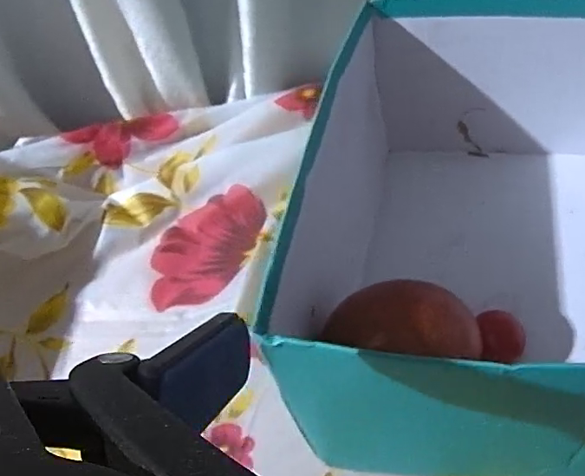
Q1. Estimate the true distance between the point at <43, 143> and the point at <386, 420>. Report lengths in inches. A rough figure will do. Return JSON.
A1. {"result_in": 12}

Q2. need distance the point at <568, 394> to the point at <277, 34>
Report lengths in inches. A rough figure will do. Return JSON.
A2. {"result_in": 12}

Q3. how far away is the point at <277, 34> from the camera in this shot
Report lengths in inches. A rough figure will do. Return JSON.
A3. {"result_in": 16}

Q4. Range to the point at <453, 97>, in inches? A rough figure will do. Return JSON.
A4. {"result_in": 14}

